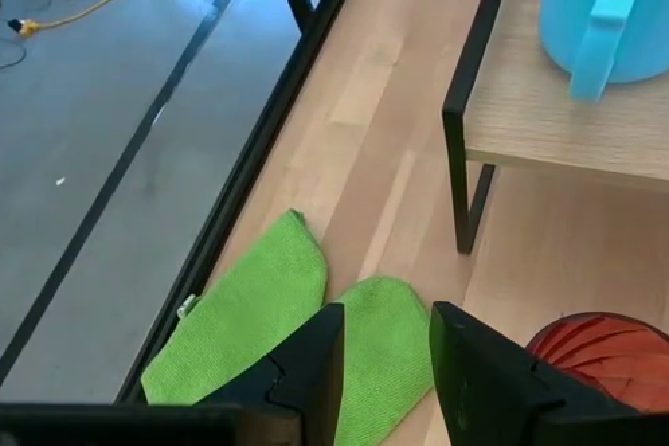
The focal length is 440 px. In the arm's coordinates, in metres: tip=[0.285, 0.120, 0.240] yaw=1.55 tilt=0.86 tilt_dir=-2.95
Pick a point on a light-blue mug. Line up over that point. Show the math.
Light-blue mug: pixel (617, 40)
Going straight down, the gripper lands at: (448, 425)
Gap right in the picture ≈ 0.093 m
Gap up in the picture ≈ 0.123 m
Picture right, in the arm's axes = (cos(yaw), sin(yaw)) = (cos(1.55), sin(1.55)) = (0.021, 1.000)
Picture up, in the arm's axes = (-sin(yaw), cos(yaw)) = (-1.000, 0.021)
Move = gap right × picture right + gap up × picture up = 0.093 × (0.021, 1.000) + 0.123 × (-1.000, 0.021) = (-0.121, 0.096) m
Goal = tip + move = (0.285, 0.120) + (-0.121, 0.096) = (0.164, 0.216) m
Length of the move = √((-0.121)² + 0.096²) = 0.154 m
Lined up before the move (within 0.02 m)? 0.154 ≥ 0.02, so no
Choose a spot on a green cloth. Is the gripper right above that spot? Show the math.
Green cloth: pixel (263, 297)
Going straight down, the gripper lands at: (448, 425)
Gap right in the picture ≈ -0.152 m
Gap up in the picture ≈ 0.110 m
Picture right, in the arm's axes = (cos(yaw), sin(yaw)) = (cos(1.55), sin(1.55)) = (0.021, 1.000)
Picture up, in the arm's axes = (-sin(yaw), cos(yaw)) = (-1.000, 0.021)
Move = gap right × picture right + gap up × picture up = -0.152 × (0.021, 1.000) + 0.110 × (-1.000, 0.021) = (-0.113, -0.150) m
Goal = tip + move = (0.285, 0.120) + (-0.113, -0.150) = (0.172, -0.030) m
Length of the move = √((-0.113)² + (-0.150)²) = 0.188 m
Lined up (within 0.02 m)? 0.188 ≥ 0.02, so no
